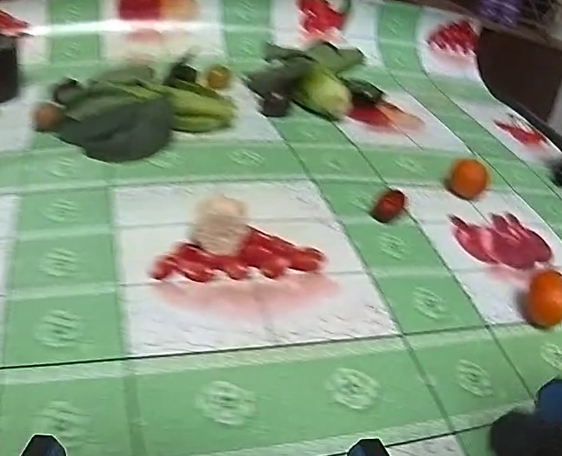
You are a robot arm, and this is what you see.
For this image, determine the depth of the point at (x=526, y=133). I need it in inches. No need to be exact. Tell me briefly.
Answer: The range from the camera to the point at (x=526, y=133) is 23 in.
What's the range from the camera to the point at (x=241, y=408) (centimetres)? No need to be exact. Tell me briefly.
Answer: The distance from the camera to the point at (x=241, y=408) is 21 cm.
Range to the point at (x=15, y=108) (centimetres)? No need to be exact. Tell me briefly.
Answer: The estimated depth of the point at (x=15, y=108) from the camera is 41 cm.
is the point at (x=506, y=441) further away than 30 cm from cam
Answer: no
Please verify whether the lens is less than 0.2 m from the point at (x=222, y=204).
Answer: no
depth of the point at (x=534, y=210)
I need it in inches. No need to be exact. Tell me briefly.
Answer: Along the camera's viewing axis, the point at (x=534, y=210) is 16 in out.
